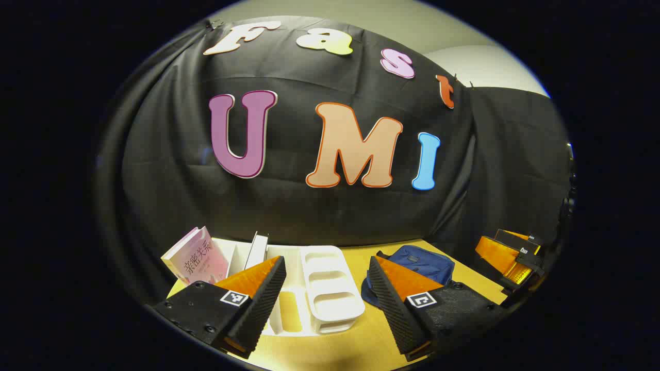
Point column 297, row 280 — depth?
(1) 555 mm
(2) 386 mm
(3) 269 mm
(2) 386 mm
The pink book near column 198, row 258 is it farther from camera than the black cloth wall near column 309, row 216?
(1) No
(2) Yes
(1) No
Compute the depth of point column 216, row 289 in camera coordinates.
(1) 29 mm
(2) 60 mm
(2) 60 mm
